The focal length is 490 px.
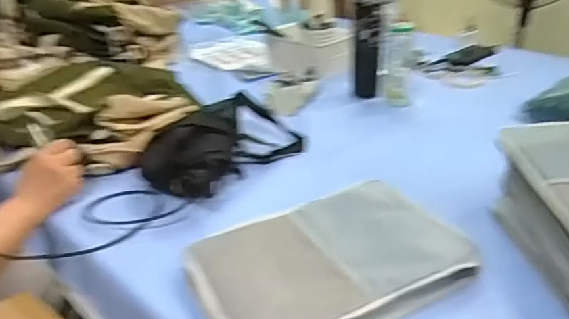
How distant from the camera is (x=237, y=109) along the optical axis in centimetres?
97.3

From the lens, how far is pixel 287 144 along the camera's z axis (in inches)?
34.89

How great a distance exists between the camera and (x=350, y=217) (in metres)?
0.65

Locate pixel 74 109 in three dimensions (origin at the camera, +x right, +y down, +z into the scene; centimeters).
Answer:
(-42.6, -9.8, 106.0)

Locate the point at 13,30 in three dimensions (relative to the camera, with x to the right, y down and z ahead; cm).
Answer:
(-73.0, -34.4, 144.6)

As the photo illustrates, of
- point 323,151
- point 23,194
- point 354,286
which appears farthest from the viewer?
point 323,151

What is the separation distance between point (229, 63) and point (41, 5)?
64.9cm

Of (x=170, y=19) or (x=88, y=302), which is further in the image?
(x=170, y=19)

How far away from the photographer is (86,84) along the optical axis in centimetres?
118.2

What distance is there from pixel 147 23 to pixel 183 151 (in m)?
0.70

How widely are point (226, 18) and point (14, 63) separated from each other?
0.69 meters

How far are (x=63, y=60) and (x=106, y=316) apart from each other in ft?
2.78

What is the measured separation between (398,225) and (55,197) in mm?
502

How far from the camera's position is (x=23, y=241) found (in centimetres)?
72.4

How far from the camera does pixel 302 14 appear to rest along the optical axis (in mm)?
1401

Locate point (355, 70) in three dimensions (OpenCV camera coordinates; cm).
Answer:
(16.5, -19.9, 113.4)

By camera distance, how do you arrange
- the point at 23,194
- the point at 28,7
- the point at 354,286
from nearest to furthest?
the point at 354,286 → the point at 23,194 → the point at 28,7

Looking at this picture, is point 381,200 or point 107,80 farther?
point 107,80

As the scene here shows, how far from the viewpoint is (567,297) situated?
49.1cm

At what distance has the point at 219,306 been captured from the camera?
52.0 cm

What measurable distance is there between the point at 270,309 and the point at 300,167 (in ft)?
1.30

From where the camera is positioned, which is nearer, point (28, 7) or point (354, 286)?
point (354, 286)

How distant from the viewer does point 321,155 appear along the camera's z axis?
90.6cm
